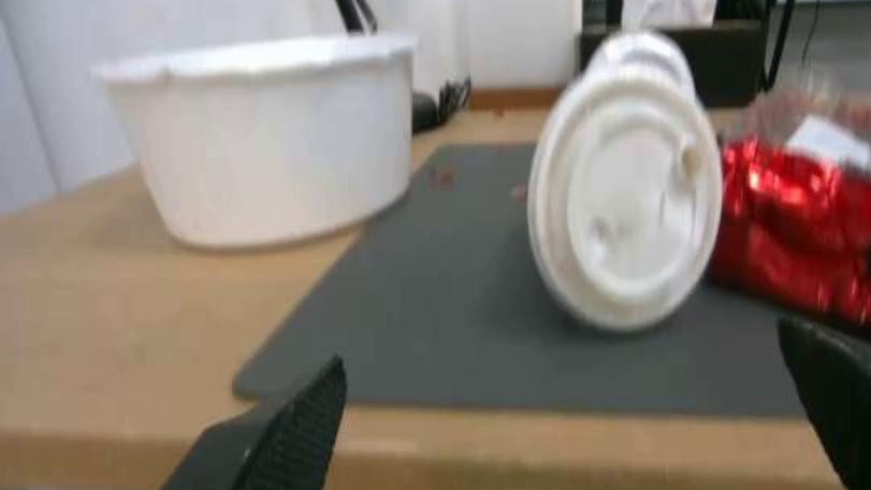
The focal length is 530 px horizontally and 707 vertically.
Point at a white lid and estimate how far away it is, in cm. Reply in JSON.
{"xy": [624, 197], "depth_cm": 22.4}
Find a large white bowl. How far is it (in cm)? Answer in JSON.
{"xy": [266, 143], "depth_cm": 32.9}
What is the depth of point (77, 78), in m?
0.862
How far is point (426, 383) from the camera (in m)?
0.227
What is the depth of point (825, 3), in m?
2.381
